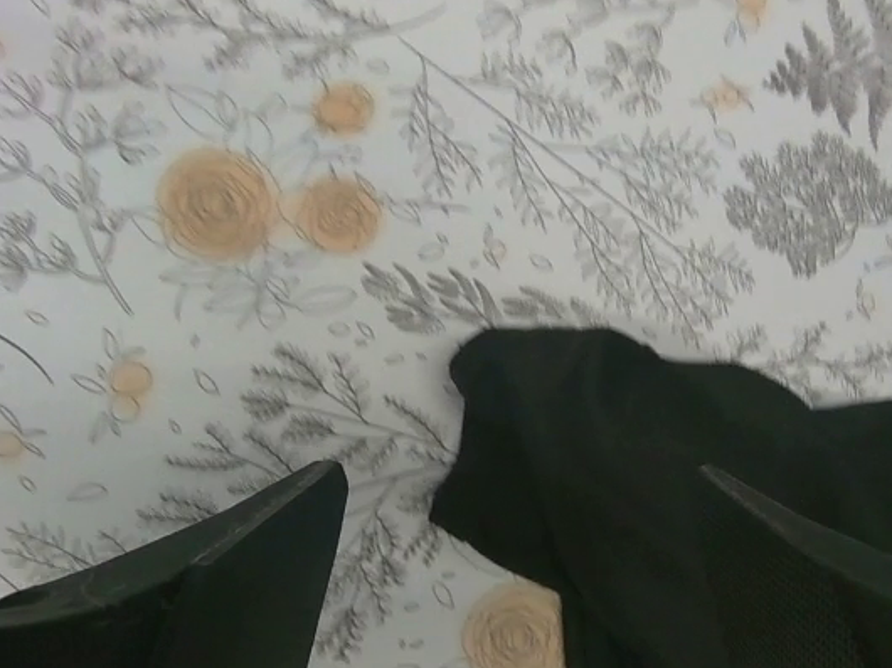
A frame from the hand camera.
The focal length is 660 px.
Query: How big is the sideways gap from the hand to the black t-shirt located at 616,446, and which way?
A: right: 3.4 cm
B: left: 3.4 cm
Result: A: right: 3.4 cm
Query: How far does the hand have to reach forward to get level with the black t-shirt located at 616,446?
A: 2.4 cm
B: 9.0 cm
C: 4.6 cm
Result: C: 4.6 cm
